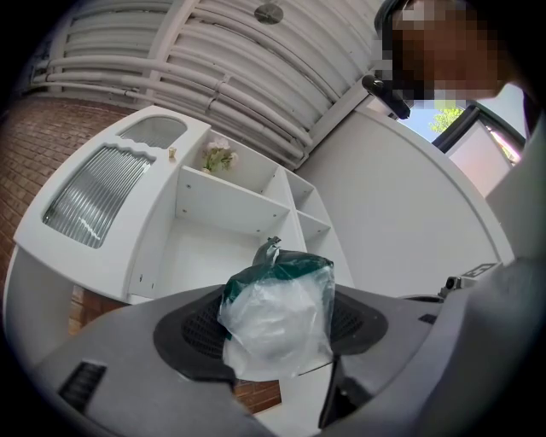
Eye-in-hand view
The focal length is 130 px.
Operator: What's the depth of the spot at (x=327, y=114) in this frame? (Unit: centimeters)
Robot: around 126.8 centimeters
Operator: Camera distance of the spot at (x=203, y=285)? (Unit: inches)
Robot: around 15.4 inches
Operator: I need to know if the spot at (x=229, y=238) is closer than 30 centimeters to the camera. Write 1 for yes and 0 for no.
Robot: 0
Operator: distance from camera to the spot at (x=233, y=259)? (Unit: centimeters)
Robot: around 50.9 centimeters
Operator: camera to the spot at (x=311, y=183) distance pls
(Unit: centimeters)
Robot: around 140.3 centimeters
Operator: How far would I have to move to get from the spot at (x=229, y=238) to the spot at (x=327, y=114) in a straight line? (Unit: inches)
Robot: around 69.5 inches
